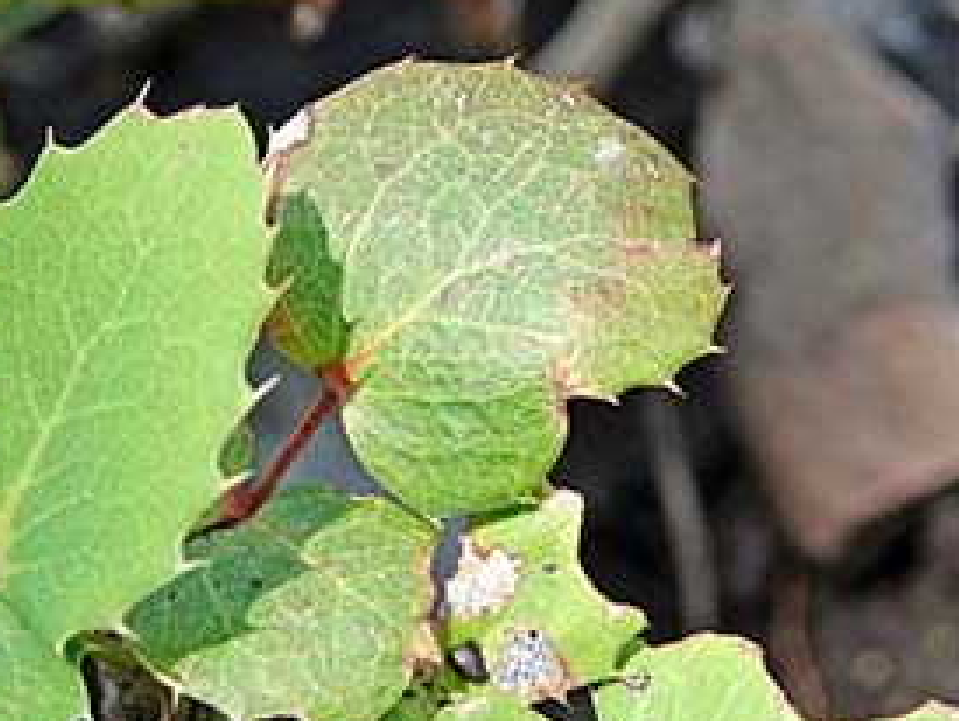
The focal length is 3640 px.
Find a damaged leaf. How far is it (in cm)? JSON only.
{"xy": [99, 365], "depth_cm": 28.4}
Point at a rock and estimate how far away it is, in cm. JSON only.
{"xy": [845, 281], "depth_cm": 52.3}
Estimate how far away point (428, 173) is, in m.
0.30
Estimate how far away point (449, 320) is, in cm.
29.7
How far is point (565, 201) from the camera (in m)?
0.29
